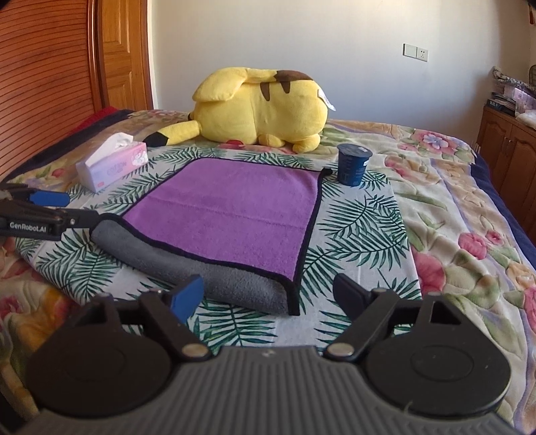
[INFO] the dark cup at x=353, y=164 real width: 5.5 cm
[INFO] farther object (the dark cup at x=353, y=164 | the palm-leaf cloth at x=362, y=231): the dark cup
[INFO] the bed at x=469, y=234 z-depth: 36.2 cm
